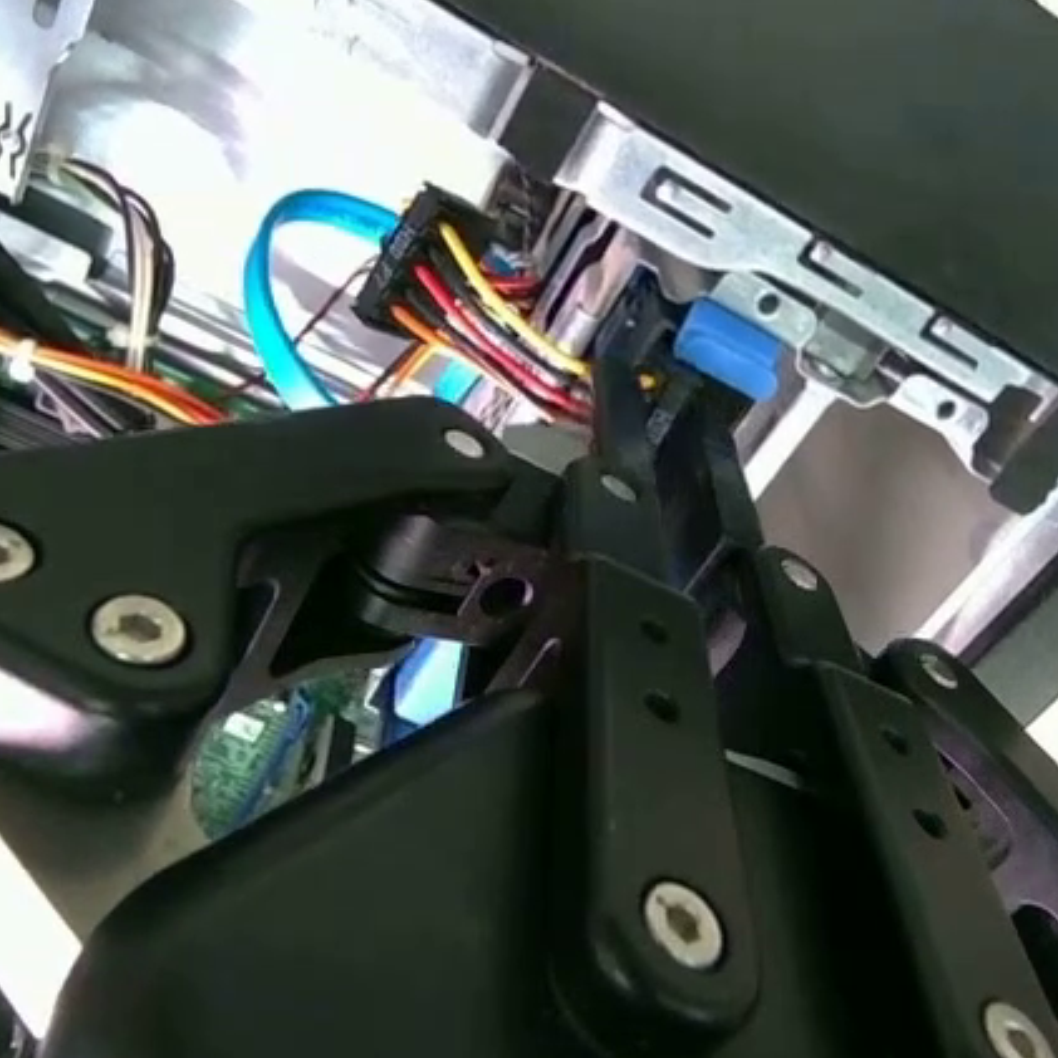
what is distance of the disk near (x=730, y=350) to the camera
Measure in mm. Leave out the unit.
154
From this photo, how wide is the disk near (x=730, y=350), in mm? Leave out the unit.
11
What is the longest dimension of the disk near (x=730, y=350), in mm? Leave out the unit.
18
